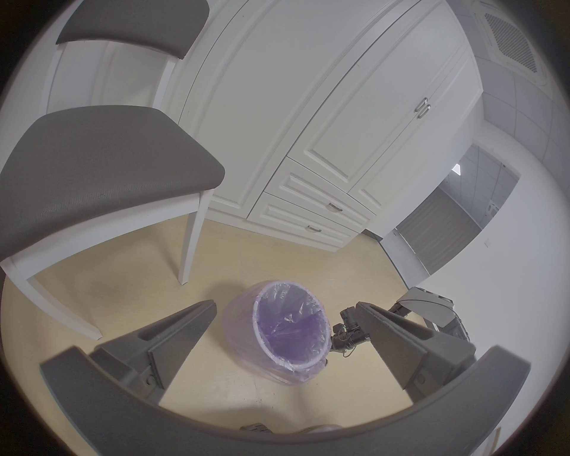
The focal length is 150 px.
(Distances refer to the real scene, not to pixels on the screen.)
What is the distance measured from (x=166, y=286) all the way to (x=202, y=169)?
43.5 centimetres

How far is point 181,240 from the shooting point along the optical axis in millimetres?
559

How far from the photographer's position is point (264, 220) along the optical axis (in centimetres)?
78.8

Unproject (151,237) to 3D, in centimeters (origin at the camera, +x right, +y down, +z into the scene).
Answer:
(-51.3, 3.3, 48.0)

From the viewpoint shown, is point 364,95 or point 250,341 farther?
point 364,95

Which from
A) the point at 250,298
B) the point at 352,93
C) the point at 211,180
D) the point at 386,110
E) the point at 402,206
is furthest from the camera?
the point at 402,206

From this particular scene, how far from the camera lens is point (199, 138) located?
0.439 metres

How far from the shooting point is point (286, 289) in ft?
1.342

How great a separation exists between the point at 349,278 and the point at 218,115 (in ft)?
4.047

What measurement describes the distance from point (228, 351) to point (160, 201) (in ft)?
1.551

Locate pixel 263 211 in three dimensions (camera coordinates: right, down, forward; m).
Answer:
(-0.101, -0.084, 0.743)

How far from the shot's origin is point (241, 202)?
2.229 ft

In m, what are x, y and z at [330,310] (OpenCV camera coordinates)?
(0.251, 0.445, 0.752)

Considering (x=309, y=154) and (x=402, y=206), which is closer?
(x=309, y=154)

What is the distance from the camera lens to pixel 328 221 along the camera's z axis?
89.7 cm

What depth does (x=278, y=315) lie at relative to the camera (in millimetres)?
397

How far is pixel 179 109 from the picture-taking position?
0.351 meters

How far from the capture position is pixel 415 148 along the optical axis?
0.616m

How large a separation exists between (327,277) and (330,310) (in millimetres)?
232

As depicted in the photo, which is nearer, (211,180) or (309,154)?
(211,180)

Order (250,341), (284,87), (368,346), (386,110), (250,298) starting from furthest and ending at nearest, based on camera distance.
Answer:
(368,346)
(386,110)
(284,87)
(250,298)
(250,341)

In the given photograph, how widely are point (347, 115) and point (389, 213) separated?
1943 millimetres

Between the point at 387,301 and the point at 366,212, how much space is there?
946 mm
